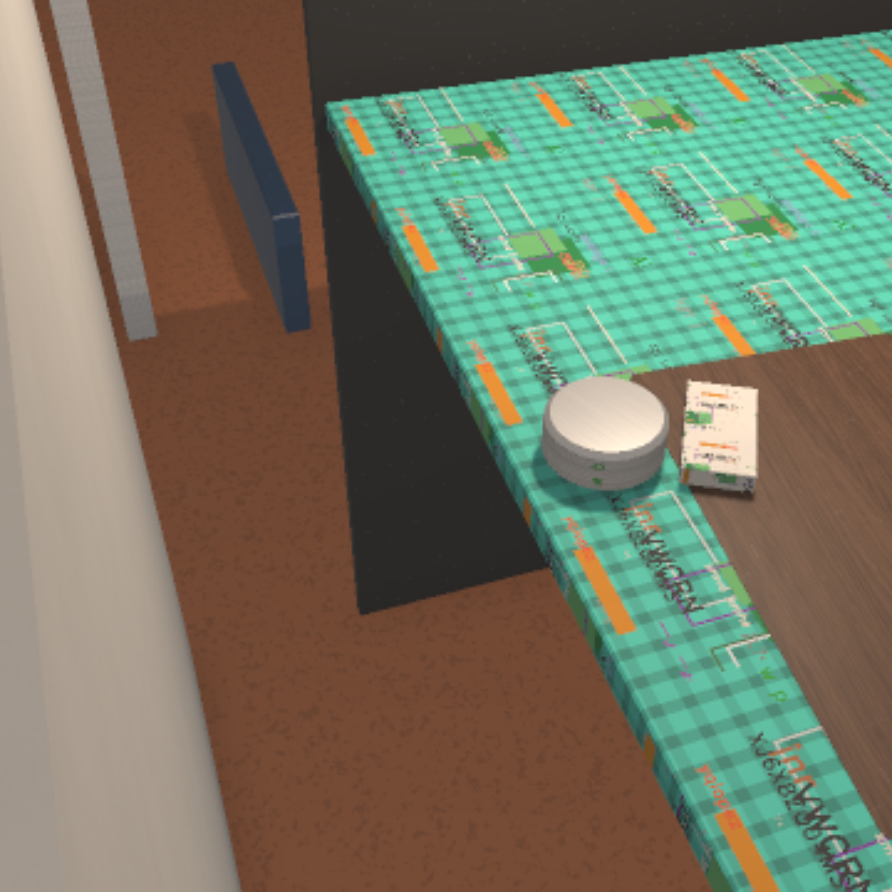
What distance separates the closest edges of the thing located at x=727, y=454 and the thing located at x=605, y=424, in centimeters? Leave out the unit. 1.1
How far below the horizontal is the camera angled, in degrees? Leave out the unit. 43
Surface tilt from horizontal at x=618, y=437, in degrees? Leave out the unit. 0
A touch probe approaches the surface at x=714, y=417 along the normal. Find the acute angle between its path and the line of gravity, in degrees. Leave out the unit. 0
